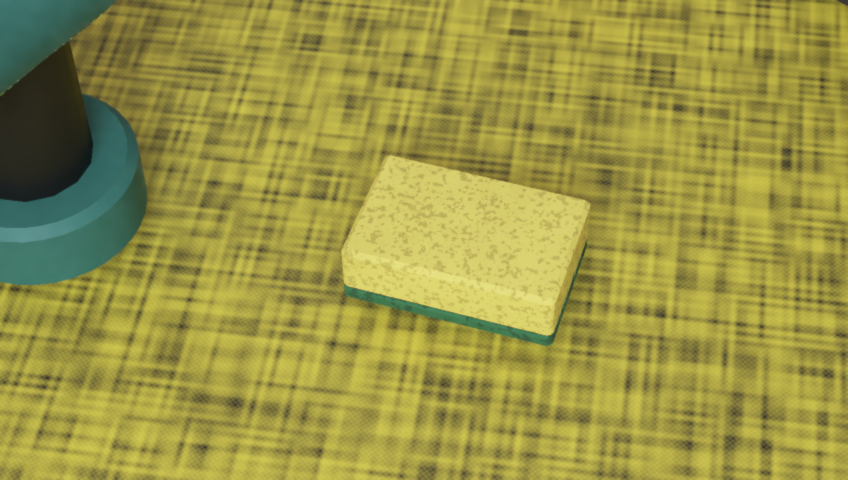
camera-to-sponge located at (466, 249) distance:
27 inches
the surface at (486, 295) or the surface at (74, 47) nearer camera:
the surface at (486, 295)
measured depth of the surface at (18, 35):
25 inches
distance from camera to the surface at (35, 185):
27 inches
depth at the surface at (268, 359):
27 inches
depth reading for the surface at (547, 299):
26 inches
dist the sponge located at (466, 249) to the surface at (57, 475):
7 inches
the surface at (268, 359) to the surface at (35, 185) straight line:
5 inches
